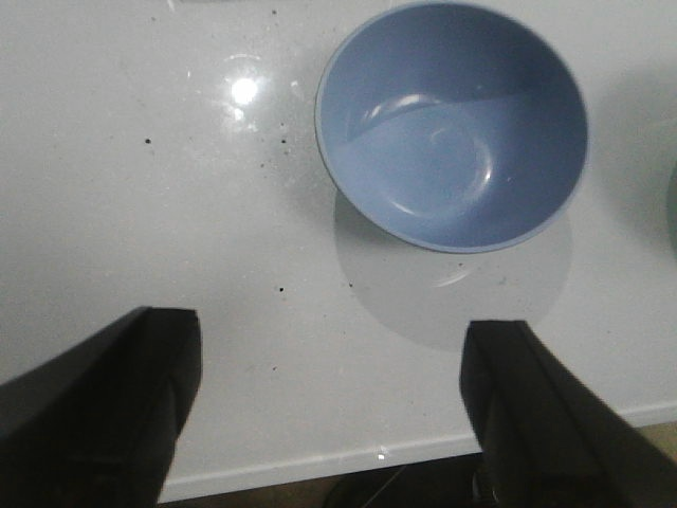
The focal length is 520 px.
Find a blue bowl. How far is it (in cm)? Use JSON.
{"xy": [452, 127], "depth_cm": 30.8}
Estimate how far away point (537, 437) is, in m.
0.076
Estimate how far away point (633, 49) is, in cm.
33.1
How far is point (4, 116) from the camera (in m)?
0.301
